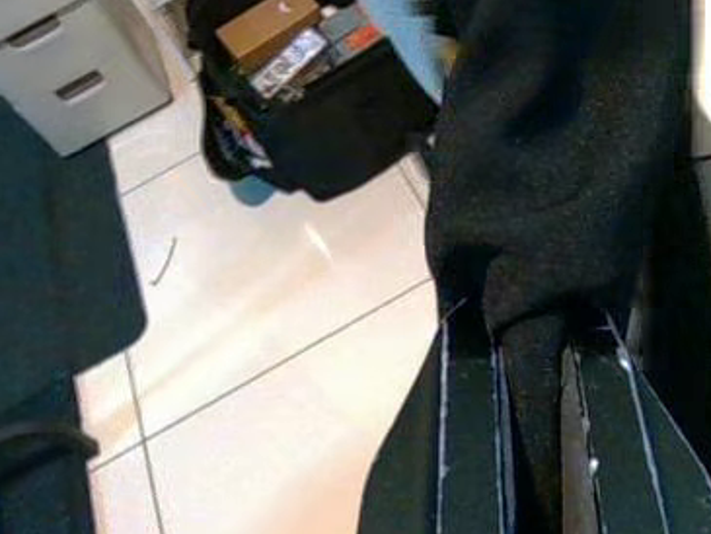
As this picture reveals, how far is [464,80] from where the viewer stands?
104 millimetres

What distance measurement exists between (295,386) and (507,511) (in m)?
1.096

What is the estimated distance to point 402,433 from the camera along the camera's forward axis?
0.078 m

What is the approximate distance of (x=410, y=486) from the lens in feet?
0.238

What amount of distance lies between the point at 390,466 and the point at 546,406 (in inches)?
0.84

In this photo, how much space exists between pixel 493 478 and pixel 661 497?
0.049 feet

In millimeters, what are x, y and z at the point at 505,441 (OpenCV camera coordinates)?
(14, 17, 76)

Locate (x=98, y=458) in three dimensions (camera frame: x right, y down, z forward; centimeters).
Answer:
(-36.9, 27.6, 122.2)

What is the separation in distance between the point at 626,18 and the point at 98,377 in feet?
4.314

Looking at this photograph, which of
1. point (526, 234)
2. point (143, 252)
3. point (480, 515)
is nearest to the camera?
point (480, 515)

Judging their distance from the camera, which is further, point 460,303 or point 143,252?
point 143,252

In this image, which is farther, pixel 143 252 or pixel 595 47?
pixel 143 252

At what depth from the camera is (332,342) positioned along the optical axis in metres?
1.173

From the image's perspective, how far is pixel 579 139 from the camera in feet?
0.346

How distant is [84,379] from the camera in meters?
1.343

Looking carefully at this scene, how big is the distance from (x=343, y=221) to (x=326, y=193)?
0.092 metres

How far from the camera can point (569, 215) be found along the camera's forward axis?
0.099 meters

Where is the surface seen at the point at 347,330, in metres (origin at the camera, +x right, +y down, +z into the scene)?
(-0.010, 0.091, 1.174)

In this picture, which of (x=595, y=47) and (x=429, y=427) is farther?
(x=595, y=47)

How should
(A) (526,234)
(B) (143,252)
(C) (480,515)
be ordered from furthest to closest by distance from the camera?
1. (B) (143,252)
2. (A) (526,234)
3. (C) (480,515)

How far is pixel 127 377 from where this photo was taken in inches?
51.25

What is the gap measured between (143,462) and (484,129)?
116.4 cm

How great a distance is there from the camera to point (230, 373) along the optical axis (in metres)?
1.218
